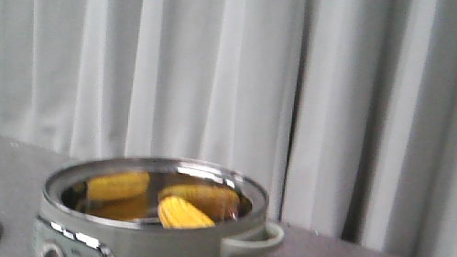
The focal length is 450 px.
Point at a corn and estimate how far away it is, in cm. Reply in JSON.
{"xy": [178, 214], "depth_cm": 51.9}
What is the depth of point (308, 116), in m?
0.744
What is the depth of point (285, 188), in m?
0.795
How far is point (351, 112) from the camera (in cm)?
71.3
